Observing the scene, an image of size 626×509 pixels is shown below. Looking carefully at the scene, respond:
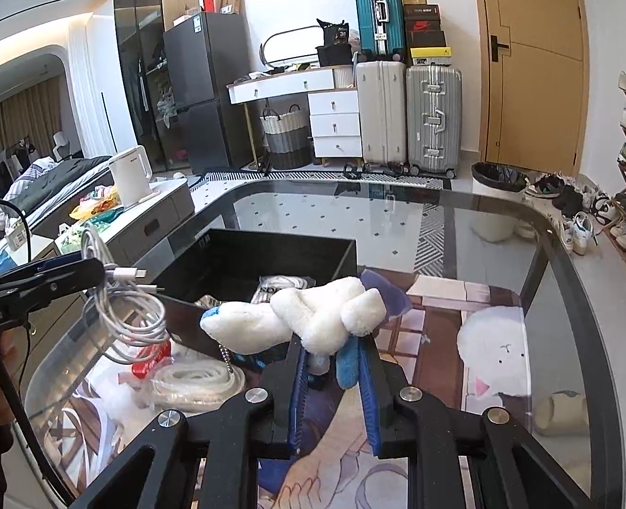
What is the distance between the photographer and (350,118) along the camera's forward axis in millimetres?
1746

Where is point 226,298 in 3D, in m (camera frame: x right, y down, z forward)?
(-0.102, 0.050, 0.326)

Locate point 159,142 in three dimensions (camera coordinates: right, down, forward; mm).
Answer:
(-1582, -1155, 2505)

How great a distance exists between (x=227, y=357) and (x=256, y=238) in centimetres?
12.8

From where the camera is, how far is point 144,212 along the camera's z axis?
93.4 cm

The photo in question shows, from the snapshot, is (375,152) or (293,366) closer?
(293,366)

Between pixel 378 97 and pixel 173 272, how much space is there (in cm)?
172.8

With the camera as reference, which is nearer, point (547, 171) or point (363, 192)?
point (363, 192)

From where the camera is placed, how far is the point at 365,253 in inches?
15.32

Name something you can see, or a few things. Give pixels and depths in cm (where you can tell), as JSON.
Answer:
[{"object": "picture mat", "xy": [454, 320], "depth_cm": 26.0}, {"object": "trash bin", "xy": [496, 185], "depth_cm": 92.8}, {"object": "small plug", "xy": [129, 273], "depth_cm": 16.5}, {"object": "small white plush toy", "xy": [313, 316], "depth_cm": 11.0}, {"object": "little metal chain", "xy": [226, 358]}]

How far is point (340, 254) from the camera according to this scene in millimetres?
275

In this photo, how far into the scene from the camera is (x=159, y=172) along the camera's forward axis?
2.732m

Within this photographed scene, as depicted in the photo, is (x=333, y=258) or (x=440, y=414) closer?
(x=440, y=414)

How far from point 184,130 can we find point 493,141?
2.575 m

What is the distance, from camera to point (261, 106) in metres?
2.237

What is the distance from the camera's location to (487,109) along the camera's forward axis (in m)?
1.695

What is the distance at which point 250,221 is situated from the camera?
51.4cm

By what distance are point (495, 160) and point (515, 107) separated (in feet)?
1.610
